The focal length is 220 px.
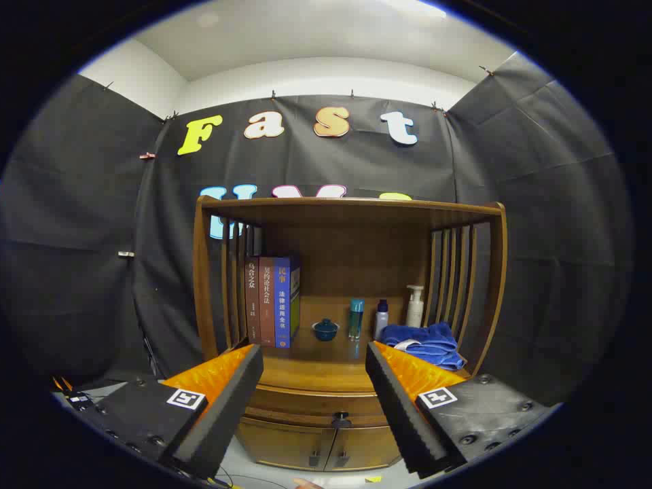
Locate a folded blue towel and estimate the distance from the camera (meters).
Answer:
(428, 343), 0.380 meters

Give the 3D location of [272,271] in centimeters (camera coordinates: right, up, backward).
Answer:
(-12.5, -7.1, -50.1)

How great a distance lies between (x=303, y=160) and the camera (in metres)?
1.118

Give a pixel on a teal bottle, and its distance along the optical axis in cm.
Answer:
[356, 318], 56.5 cm

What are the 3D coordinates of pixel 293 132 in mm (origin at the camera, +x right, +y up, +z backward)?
(-182, 748, -1133)

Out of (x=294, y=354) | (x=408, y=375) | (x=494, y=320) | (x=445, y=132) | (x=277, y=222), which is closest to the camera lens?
(x=408, y=375)

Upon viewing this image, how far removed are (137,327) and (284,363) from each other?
3.911ft

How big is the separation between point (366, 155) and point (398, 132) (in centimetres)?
31.4

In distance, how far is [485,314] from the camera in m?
0.325

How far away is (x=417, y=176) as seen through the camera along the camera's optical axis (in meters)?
1.112

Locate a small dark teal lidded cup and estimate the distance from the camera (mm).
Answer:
(326,330), 538 mm

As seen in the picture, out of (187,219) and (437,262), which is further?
(187,219)

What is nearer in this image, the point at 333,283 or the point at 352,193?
the point at 333,283

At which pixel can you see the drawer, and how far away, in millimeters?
(317, 403), 294 millimeters

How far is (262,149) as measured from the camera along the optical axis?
1115 millimetres

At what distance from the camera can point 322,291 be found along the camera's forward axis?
67.1 centimetres

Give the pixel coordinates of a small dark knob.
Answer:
[341,421]

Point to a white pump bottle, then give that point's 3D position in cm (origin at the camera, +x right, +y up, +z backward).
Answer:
[415, 305], at (24.8, -19.1, -55.7)

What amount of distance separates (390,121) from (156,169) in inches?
59.14

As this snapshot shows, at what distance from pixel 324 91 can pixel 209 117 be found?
2.663 ft

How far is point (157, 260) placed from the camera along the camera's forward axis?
0.983 meters

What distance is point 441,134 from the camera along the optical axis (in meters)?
1.133

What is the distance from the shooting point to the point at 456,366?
32.4 centimetres
